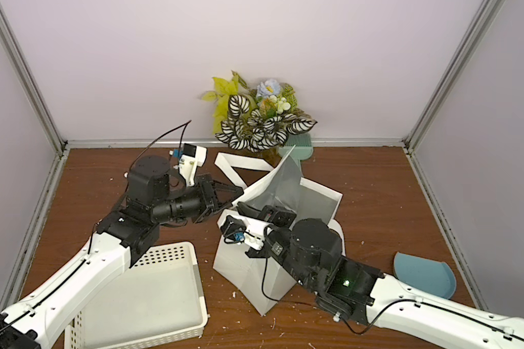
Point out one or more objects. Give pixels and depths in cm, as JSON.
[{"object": "artificial potted plant", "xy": [261, 118], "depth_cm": 94.7}]
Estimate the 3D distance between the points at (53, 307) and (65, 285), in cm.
3.2
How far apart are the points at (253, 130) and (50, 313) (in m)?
0.63
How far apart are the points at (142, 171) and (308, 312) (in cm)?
55.5
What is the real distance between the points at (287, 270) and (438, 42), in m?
0.79
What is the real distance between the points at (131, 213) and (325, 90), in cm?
73.5
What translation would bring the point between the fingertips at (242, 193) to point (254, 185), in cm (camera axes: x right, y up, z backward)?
2.5, 1.5, -2.1
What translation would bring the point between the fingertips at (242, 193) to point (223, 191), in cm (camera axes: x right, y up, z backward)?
-3.8, 0.3, 0.6
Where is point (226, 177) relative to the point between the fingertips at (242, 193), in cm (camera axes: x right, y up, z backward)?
-3.0, 3.2, -3.0
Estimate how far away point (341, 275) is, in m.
0.58
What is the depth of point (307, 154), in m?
1.20
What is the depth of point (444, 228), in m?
1.08
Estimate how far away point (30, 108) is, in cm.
111.4
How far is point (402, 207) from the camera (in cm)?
107.4
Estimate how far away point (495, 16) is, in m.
0.90
